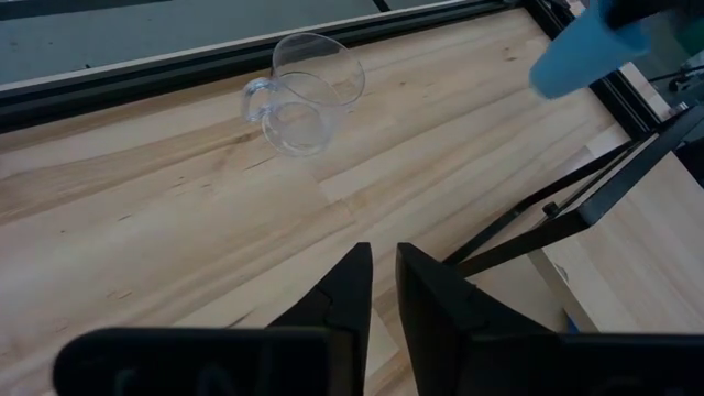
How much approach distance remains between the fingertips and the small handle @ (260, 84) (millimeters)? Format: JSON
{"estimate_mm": 172}
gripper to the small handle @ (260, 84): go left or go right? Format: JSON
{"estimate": "left"}
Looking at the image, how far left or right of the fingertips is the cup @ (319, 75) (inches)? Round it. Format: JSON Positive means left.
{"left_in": 2}
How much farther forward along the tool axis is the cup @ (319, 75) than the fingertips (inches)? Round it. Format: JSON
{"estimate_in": 10}
